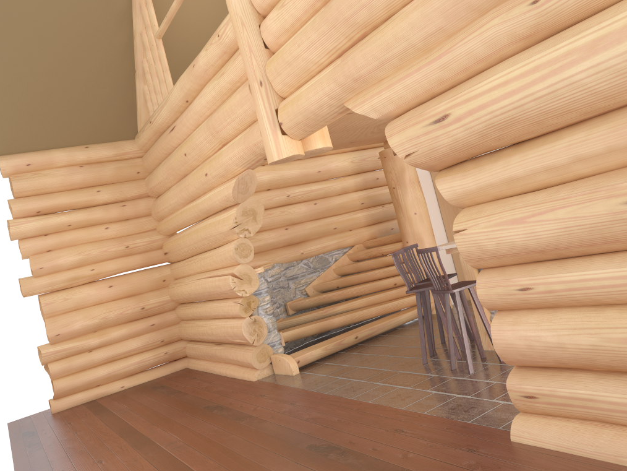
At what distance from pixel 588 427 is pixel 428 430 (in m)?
1.29

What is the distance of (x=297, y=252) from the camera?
31.7 ft

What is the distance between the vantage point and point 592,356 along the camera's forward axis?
10.5ft

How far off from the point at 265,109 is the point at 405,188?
412 centimetres

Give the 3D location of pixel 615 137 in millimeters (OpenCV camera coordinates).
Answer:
(1618, -523, 2934)

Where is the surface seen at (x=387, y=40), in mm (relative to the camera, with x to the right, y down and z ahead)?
(552, -1456, 4097)

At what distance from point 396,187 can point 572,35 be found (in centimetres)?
642

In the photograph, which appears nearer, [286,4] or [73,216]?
[286,4]

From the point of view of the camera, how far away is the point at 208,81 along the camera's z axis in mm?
7348

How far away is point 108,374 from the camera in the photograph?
954 cm

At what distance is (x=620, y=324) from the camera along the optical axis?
303cm

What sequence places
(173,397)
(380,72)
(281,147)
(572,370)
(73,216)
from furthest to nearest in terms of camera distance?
1. (73,216)
2. (173,397)
3. (281,147)
4. (380,72)
5. (572,370)

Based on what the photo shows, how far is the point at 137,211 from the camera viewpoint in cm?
1009

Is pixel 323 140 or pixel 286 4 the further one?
pixel 323 140

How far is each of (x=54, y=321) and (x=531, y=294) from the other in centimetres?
821

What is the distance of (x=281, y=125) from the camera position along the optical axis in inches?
223

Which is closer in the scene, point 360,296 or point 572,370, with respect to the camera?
point 572,370

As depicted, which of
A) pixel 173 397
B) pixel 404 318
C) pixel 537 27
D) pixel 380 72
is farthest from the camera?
pixel 404 318

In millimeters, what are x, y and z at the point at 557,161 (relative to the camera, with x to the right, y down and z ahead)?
(1443, -435, 3241)

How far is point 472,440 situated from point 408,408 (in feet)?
3.47

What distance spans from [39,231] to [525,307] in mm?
8274

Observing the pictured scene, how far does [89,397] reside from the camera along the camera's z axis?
30.7 ft

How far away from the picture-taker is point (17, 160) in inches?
363
